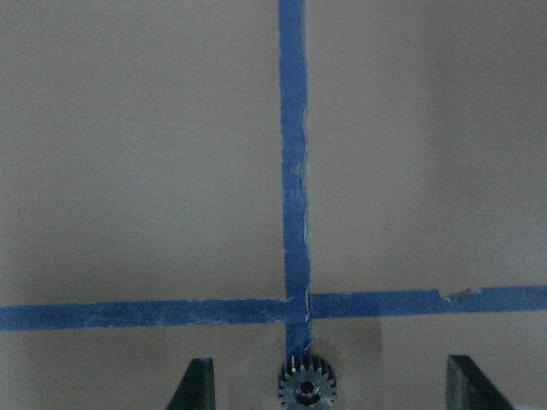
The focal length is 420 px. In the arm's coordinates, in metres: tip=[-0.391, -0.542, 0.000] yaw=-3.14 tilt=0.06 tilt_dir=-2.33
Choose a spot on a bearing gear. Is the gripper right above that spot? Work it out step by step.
Bearing gear: at (307, 390)
Going straight down, the gripper lands at: (327, 368)
Error right in the image ≈ -0.008 m
Error up in the image ≈ -0.008 m
Image right, in the arm's axes = (cos(yaw), sin(yaw)) = (cos(-3.14), sin(-3.14)) = (-1.000, -0.002)
Image up, in the arm's axes = (-sin(yaw), cos(yaw)) = (0.002, -1.000)
Move = error right × image right + error up × image up = -0.008 × (-1.000, -0.002) + (-0.008) × (0.002, -1.000) = (0.008, 0.008) m
Goal = tip + move = (-0.391, -0.542) + (0.008, 0.008) = (-0.383, -0.534) m
Distance to move = √(0.008² + 0.008²) = 0.011 m
Lined up (within 0.02 m)? 0.011 < 0.02, so yes
